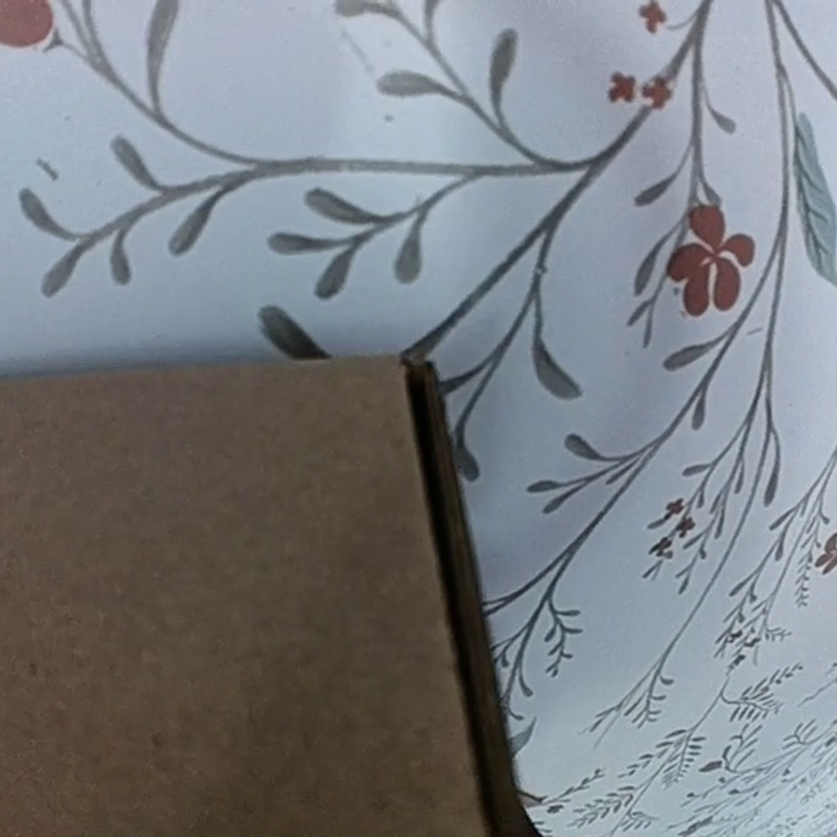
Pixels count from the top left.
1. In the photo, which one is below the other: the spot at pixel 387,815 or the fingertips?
the spot at pixel 387,815
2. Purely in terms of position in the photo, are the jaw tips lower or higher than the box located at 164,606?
lower
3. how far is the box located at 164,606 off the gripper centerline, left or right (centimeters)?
2.3 to the left
